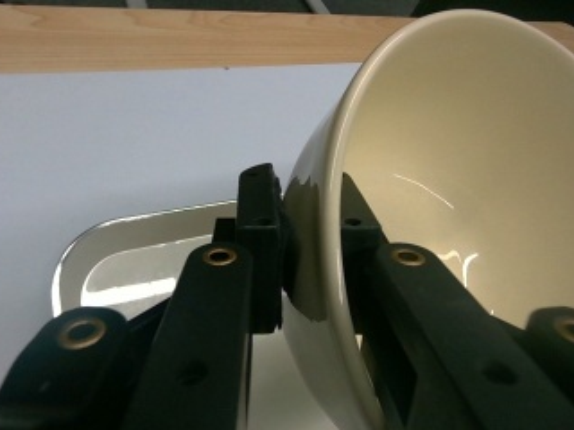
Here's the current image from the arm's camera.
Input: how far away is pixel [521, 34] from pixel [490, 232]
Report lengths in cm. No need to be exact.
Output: 8 centimetres
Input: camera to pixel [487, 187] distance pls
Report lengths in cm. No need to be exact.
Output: 18 centimetres
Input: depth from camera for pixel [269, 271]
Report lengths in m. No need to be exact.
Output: 0.08 metres
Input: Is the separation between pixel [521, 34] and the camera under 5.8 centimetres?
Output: no
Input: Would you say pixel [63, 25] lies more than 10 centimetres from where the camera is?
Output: yes
